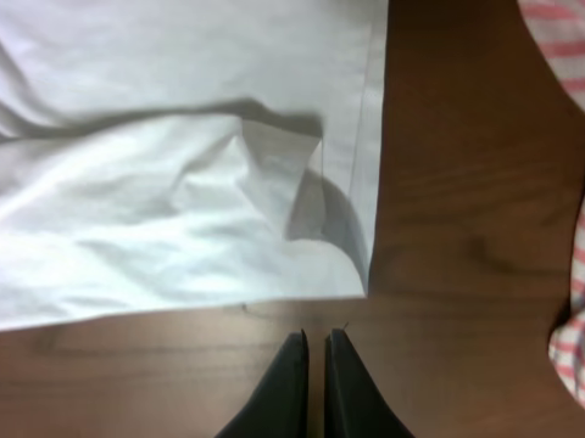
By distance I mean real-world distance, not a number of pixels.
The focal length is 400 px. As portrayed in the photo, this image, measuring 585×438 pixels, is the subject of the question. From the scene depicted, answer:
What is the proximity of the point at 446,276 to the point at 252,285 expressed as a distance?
0.137m

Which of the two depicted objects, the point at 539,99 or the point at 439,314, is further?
the point at 439,314

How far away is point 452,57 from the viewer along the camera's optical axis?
23.1 cm

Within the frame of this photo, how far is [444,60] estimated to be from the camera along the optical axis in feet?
0.760

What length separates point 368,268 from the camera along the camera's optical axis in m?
0.274

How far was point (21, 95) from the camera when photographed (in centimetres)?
23.6

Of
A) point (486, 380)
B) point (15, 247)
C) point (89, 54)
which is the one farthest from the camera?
point (486, 380)

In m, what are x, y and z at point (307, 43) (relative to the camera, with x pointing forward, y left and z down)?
(0.228, -0.009, -0.102)

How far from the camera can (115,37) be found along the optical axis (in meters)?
0.227

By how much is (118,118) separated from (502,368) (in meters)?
0.329

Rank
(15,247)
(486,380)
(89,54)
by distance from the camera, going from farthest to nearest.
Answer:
(486,380), (15,247), (89,54)

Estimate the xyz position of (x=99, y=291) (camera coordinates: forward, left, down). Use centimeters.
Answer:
(27.5, 13.0, 4.9)

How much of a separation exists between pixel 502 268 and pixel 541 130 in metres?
0.098

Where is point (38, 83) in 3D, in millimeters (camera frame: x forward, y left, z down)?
(234, 145, -78)

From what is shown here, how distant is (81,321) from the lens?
282mm

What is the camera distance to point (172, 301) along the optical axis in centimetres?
27.8

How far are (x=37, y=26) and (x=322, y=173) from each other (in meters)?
0.180

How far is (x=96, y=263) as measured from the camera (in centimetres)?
26.9

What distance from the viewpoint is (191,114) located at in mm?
240

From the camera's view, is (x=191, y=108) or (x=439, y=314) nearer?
(x=191, y=108)

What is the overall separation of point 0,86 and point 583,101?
34.3 cm

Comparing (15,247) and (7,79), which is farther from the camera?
(15,247)

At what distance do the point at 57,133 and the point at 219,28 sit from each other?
0.115 metres
